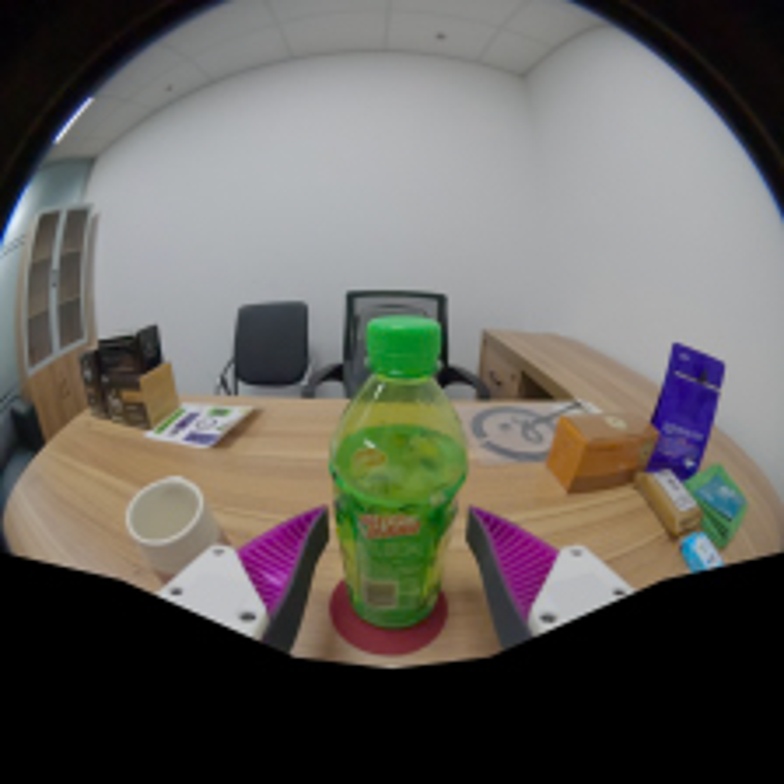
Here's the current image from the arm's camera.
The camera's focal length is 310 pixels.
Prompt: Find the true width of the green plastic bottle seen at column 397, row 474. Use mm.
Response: Approximately 54 mm

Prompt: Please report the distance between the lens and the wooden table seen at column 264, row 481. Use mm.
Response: Approximately 324 mm

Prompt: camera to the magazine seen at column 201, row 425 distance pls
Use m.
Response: Approximately 0.429 m

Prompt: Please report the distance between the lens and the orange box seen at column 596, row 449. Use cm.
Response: Approximately 28.2 cm

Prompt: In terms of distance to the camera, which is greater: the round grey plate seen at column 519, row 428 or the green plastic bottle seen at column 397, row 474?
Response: The round grey plate

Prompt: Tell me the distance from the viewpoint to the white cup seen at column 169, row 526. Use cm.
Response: Approximately 18.6 cm

